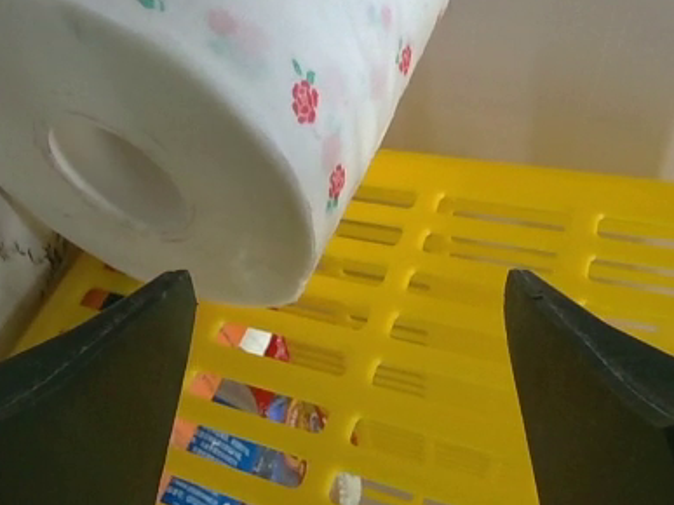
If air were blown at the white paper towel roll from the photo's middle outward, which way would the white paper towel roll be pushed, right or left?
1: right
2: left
2: left
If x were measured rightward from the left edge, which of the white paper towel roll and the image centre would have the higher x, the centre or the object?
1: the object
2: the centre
2: the centre
